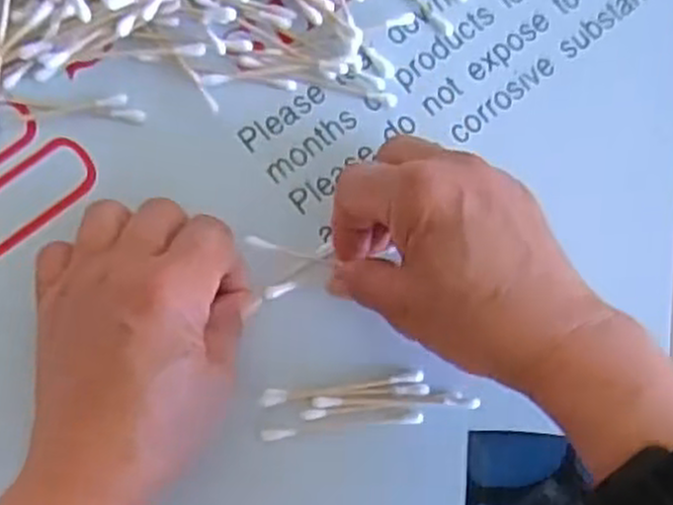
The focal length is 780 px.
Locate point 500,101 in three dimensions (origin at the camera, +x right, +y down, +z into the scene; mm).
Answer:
(79, -70, 379)

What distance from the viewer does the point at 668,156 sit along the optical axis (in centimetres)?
36.7

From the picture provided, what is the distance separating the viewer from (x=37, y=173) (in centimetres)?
36.7

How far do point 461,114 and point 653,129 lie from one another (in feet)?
0.30

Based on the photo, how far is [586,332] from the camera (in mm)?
266

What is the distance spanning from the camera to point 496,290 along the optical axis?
0.27m

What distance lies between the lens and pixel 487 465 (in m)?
0.34

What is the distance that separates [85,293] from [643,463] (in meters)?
0.21

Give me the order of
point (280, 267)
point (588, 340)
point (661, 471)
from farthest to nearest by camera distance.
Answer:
point (280, 267)
point (588, 340)
point (661, 471)

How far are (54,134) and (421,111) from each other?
0.17 metres

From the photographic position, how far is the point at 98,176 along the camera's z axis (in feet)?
1.20

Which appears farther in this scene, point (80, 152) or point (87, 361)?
point (80, 152)

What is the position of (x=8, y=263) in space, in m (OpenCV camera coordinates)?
(-0.143, 0.007, 0.359)

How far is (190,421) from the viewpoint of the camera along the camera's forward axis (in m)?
0.29

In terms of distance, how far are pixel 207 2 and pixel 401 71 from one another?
0.09m

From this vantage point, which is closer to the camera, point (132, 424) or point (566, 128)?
point (132, 424)

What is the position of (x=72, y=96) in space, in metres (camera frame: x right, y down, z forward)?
(-0.116, -0.067, 0.373)

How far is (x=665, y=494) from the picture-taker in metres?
0.23

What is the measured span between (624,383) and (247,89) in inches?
8.60

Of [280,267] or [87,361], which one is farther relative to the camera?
[280,267]

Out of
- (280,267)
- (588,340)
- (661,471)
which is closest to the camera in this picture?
(661,471)

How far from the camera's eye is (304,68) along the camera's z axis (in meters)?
0.38
